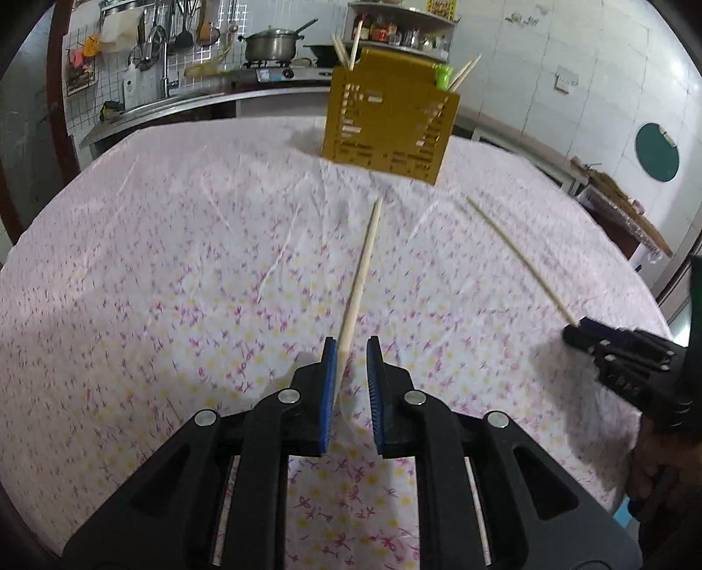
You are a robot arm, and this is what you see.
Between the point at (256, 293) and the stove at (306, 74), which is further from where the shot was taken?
stove at (306, 74)
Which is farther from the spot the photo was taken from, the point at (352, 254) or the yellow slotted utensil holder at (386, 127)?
yellow slotted utensil holder at (386, 127)
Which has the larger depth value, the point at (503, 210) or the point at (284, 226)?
point at (503, 210)
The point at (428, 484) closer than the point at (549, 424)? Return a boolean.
True
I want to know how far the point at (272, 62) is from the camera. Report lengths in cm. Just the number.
91.1
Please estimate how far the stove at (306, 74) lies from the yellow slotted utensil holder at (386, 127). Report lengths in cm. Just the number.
101.1
